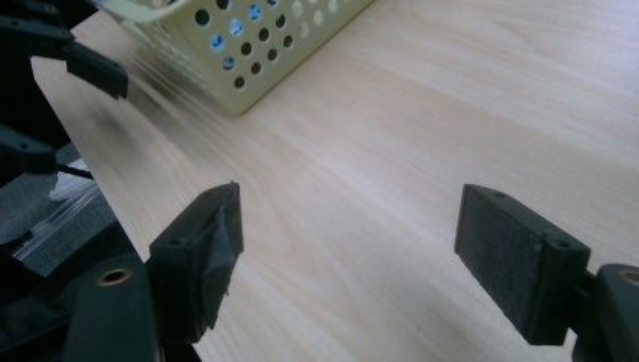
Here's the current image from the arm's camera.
1. What's the distance from my viewpoint to the spot at pixel [427, 58]? Round it.
0.21 metres
2. Distance of the spot at pixel [428, 198] from camera < 0.075 metres? Return a boolean.
false
3. From the camera's point of view, which is nearer: the spot at pixel [359, 248] or the spot at pixel [507, 65]?
the spot at pixel [359, 248]
4. Is the spot at pixel [133, 337] less than 0.03 metres from the camera? Return a boolean.
false
